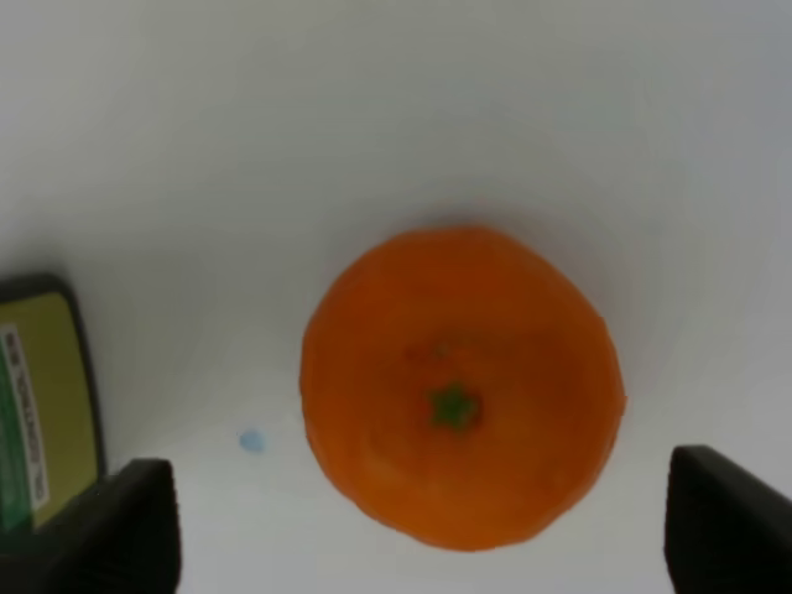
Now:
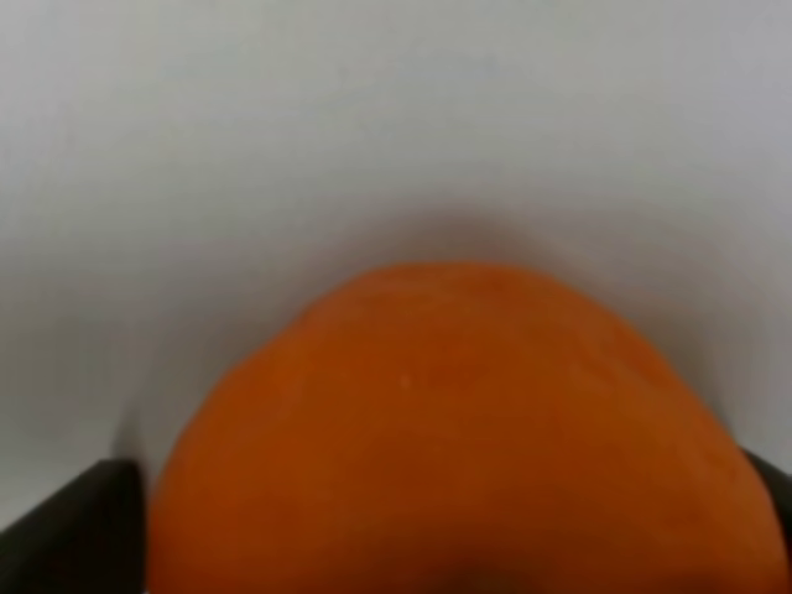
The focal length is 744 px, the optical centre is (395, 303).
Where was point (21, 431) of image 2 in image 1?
[174, 336]
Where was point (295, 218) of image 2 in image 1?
[337, 208]
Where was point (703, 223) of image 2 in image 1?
[568, 210]
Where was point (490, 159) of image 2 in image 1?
[446, 174]
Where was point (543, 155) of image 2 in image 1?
[475, 172]
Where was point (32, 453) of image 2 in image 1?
[179, 351]
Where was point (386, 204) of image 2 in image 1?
[389, 200]
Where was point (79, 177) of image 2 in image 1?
[222, 185]
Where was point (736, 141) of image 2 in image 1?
[582, 164]
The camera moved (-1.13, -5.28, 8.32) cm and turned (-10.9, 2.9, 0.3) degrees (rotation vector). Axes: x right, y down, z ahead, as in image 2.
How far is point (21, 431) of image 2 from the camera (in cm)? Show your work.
Match in image 1: (174, 336)
Lens distortion: small
With the camera's turn undone = (174, 336) rotated by (10.9, -2.9, -0.3) degrees = (130, 194)
Disparity in y = 194 - 431 = -237 px
Pixels from centre = 194 - 303 = -109 px
Depth = (focal length * move down - pixels from centre * move ahead) / disparity = (744 * (-5.28) - (-109) * 8.32) / (-237) = (-3928.32 - (-906.88)) / (-237) = -3021.44 / (-237) = 12.7 cm
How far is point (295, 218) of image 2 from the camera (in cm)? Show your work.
Match in image 1: (337, 208)
Lens distortion: small
With the camera's turn undone = (337, 208) rotated by (10.9, -2.9, -0.3) degrees = (294, 58)
Disparity in y = 58 - 218 = -160 px
Pixels from centre = 58 - 303 = -245 px
Depth = (focal length * move down - pixels from centre * move ahead) / disparity = (744 * (-5.28) - (-245) * 8.32) / (-160) = (-3928.32 - (-2038.4)) / (-160) = -1889.92 / (-160) = 11.8 cm
